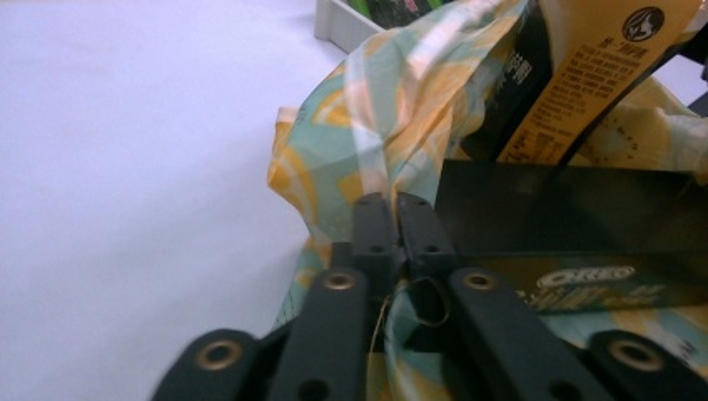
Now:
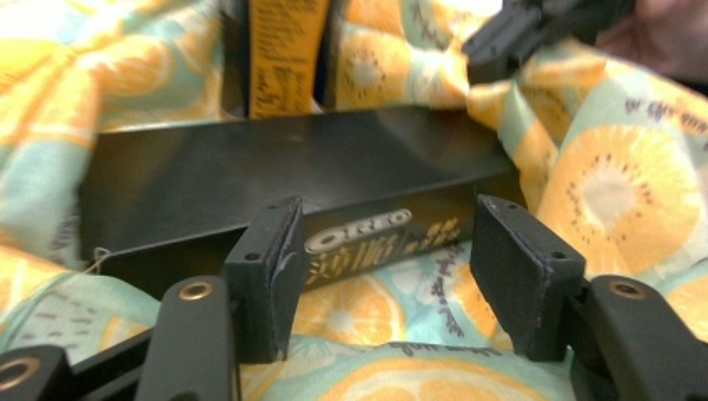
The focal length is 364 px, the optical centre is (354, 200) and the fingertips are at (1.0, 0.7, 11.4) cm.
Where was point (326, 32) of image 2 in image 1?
[602, 115]
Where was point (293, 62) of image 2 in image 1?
[558, 133]
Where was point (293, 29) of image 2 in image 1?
[575, 107]
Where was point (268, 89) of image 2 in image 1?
[522, 148]
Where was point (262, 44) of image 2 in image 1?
[541, 113]
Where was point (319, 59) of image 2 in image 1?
[582, 134]
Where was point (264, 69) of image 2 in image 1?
[529, 132]
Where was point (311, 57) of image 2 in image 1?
[576, 132]
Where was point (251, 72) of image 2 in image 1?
[515, 132]
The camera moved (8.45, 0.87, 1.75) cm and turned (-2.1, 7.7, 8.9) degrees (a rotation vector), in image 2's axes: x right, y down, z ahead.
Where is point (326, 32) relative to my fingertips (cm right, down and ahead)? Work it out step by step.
Same point in image 1: (602, 115)
Lens distortion: small
With the camera's turn undone = (602, 115) rotated by (2.1, -7.7, -8.9) degrees = (523, 76)
Shift in x = 523 - 326 = 197 px
Pixels from centre = 523 - 354 = 169 px
Depth = (focal length * move right - pixels from centre * move ahead) / shift = (364 * 8.45 - 169 * 1.75) / 197 = (3075.8 - 295.75) / 197 = 2780.05 / 197 = 14.1 cm
Right of the camera = (x - centre x) * depth / focal length = (326 - 354) * 14.1 / 364 = -1.1 cm
Down from the camera = (y - centre y) * depth / focal length = (32 - 200) * 14.1 / 364 = -6.5 cm
Offset = (right, down, depth) - fingertips = (-1.1, -6.5, 14.1) - (1.0, 0.7, 11.4) = (-2.1, -7.2, 2.7) cm
Between the fingers? no
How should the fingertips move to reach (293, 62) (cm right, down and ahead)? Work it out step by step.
Same point in image 1: (558, 133)
Lens distortion: small
With the camera's turn undone = (558, 133) rotated by (2.1, -7.7, -8.9) degrees = (487, 98)
Shift in x = 487 - 293 = 194 px
Pixels from centre = 487 - 354 = 133 px
Depth = (focal length * move right - pixels from centre * move ahead) / shift = (364 * 8.45 - 133 * 1.75) / 194 = (3075.8 - 232.75) / 194 = 2843.05 / 194 = 14.7 cm
Right of the camera = (x - centre x) * depth / focal length = (293 - 354) * 14.7 / 364 = -2.5 cm
Down from the camera = (y - centre y) * depth / focal length = (62 - 200) * 14.7 / 364 = -5.6 cm
Offset = (right, down, depth) - fingertips = (-2.5, -5.6, 14.7) - (1.0, 0.7, 11.4) = (-3.5, -6.3, 3.3) cm
Between the fingers? no
